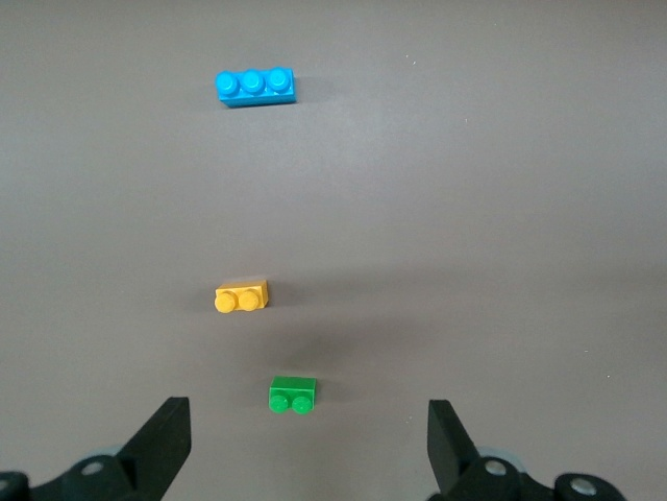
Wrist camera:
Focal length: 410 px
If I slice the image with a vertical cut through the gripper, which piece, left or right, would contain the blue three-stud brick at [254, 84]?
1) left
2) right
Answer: 1)
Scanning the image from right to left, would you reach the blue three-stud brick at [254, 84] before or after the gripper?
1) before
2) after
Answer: 2)
